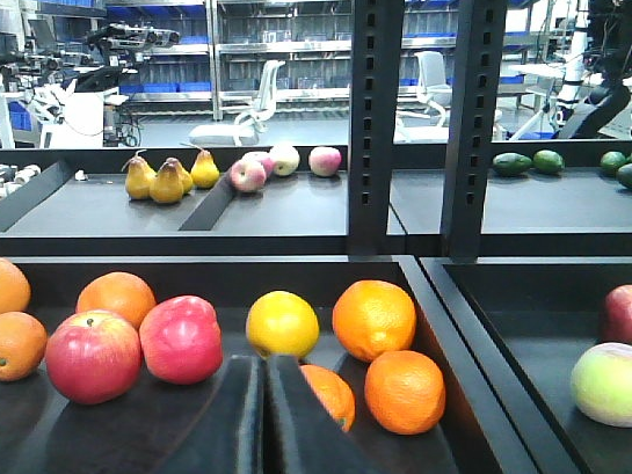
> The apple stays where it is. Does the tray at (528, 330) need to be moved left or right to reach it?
left
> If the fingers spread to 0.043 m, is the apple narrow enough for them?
no
